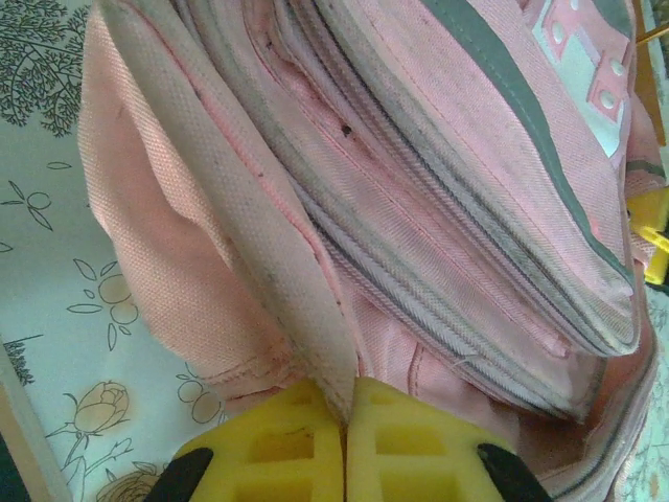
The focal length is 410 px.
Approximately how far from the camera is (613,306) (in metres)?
0.171

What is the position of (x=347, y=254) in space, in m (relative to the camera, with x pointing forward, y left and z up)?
(0.106, -0.002, -0.001)

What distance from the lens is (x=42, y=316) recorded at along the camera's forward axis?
14.5cm

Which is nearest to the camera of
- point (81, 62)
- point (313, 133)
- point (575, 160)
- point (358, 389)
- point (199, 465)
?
point (199, 465)

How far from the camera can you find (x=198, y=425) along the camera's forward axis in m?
0.169

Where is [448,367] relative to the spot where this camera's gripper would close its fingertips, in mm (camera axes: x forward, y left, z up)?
(41, -35, -4)

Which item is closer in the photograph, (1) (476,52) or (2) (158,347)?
(1) (476,52)

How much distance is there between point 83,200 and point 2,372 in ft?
0.216

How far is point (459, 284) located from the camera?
0.431 feet

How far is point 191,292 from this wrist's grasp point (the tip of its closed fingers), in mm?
43

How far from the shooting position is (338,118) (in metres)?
0.110

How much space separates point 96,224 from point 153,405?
0.075 meters

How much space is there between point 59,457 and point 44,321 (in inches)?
1.90

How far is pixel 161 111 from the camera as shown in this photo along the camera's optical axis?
2.87 inches

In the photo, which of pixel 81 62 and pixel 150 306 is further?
pixel 81 62

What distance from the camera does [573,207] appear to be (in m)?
0.170

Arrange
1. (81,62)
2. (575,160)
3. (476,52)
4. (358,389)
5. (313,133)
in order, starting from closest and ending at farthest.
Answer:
(358,389), (313,133), (476,52), (81,62), (575,160)

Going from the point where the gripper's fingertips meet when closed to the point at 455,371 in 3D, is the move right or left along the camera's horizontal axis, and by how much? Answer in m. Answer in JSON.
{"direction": "right", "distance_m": 0.037}

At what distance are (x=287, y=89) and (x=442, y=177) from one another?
0.049 meters

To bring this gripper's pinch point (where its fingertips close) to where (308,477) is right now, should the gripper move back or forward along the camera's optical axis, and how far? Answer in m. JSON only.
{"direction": "back", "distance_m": 0.036}

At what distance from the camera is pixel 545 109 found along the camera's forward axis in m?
0.194

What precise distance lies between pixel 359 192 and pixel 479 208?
40mm

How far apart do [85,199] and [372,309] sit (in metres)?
0.120

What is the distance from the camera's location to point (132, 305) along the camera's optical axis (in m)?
0.161

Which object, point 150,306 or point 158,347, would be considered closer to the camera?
point 150,306

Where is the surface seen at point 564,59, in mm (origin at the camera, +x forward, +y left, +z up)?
(241, -136, 115)

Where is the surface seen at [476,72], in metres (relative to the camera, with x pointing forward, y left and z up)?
(0.139, -0.047, 0.061)
